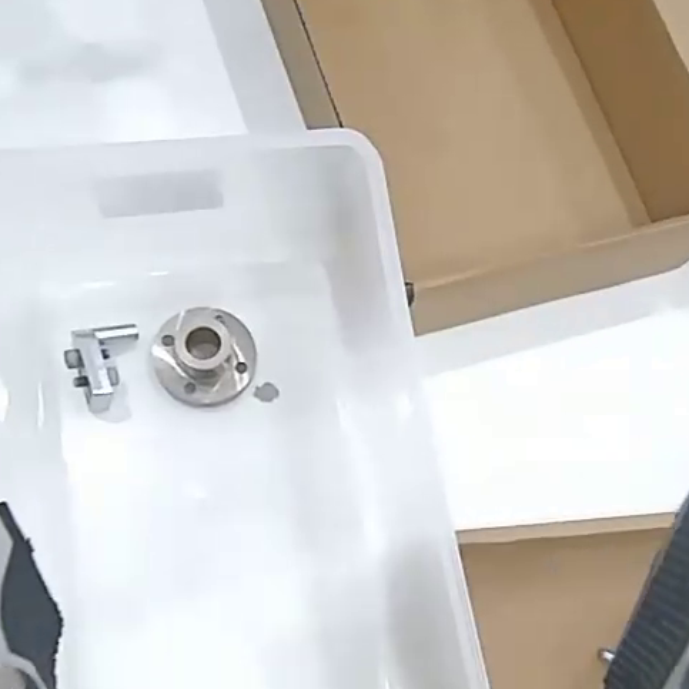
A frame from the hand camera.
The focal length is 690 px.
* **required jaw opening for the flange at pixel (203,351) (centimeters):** 5.5
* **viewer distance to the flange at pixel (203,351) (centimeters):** 38.1
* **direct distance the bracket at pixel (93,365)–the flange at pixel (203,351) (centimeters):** 5.8
